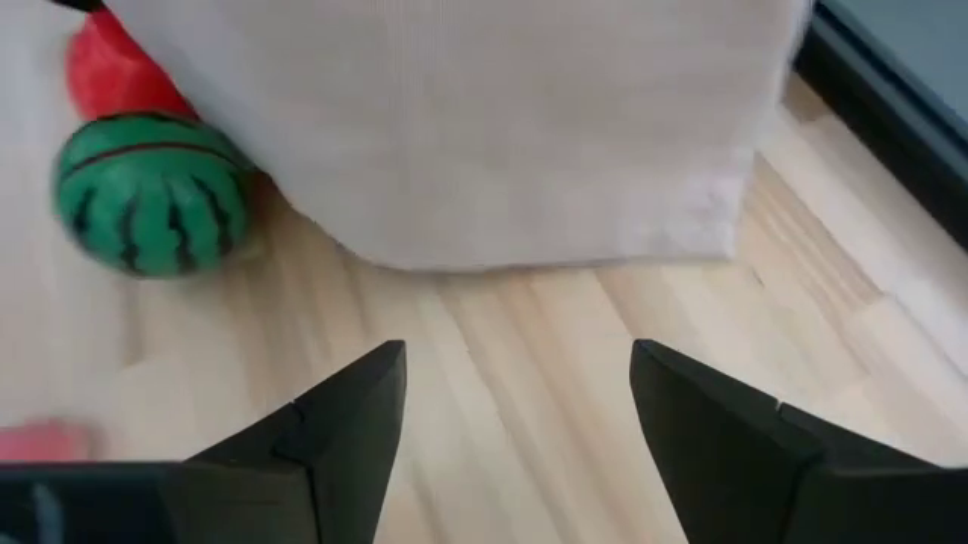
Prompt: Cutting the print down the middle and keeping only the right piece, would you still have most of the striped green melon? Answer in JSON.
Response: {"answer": "no"}

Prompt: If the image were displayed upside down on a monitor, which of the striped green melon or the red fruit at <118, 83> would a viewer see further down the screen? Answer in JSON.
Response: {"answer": "the red fruit"}

